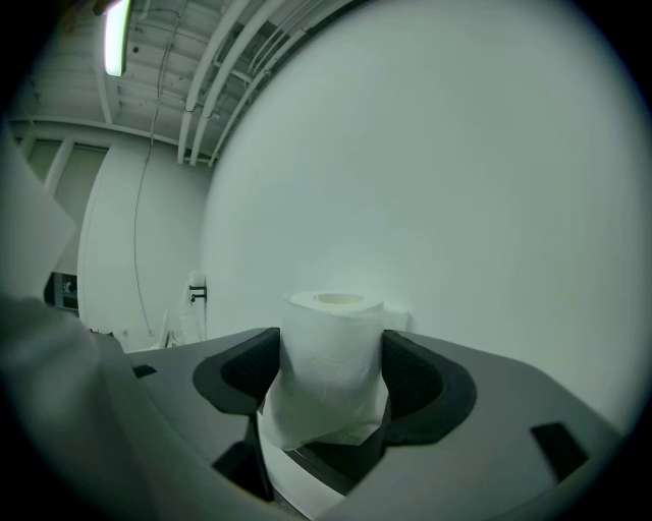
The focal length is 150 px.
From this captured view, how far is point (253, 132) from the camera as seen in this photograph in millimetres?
565

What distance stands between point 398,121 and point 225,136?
6.151ft

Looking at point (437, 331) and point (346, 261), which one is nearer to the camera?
point (437, 331)

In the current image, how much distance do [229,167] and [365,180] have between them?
3.261 feet

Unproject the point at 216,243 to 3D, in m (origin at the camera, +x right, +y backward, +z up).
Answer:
(-0.578, -0.703, 0.070)

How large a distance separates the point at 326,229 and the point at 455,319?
0.587 feet

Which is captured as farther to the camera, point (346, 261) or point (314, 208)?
point (314, 208)

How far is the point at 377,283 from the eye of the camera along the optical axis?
0.514 feet

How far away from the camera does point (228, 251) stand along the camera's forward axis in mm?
515

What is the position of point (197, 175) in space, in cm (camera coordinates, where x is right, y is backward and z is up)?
(-170.9, -152.6, 107.4)

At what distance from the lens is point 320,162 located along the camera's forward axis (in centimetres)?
23.3

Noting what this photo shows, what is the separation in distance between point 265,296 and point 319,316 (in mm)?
269

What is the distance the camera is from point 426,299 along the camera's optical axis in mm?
124

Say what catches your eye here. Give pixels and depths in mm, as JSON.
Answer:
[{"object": "toilet paper roll", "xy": [331, 361], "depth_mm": 71}]

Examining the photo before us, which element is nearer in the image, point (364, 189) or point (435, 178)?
point (435, 178)

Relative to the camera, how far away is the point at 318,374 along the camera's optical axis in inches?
2.78

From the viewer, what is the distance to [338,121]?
0.215m

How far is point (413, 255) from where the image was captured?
0.444ft
